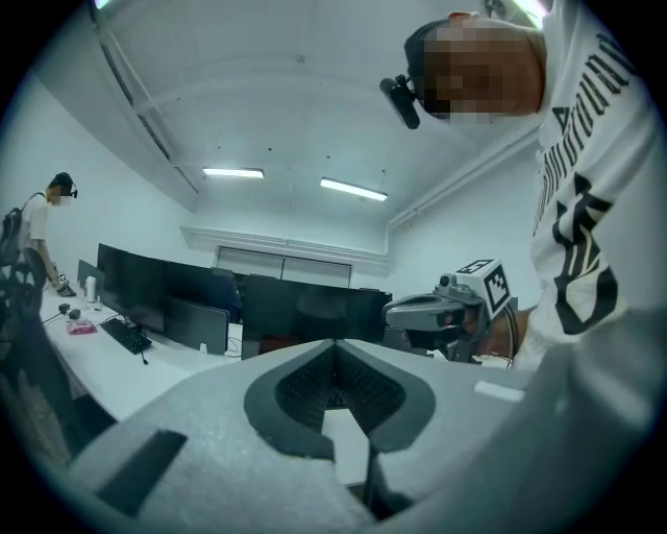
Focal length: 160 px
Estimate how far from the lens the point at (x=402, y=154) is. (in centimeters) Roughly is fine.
222 cm.
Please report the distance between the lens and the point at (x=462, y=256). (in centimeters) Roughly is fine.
Somewhere near 206 cm.
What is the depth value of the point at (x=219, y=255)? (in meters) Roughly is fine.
3.62 m from the camera.
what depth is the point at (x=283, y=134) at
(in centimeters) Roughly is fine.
That's 208 cm.
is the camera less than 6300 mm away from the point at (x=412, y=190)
Yes.
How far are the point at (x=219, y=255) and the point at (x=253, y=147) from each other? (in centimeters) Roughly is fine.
That's roughly 278 cm.
